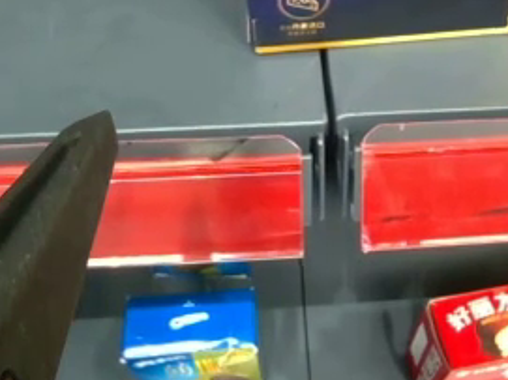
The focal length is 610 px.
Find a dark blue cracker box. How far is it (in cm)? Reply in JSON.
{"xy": [192, 356], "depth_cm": 44.0}
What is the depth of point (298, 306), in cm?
55.7
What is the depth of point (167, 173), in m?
0.192
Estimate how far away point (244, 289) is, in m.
0.463
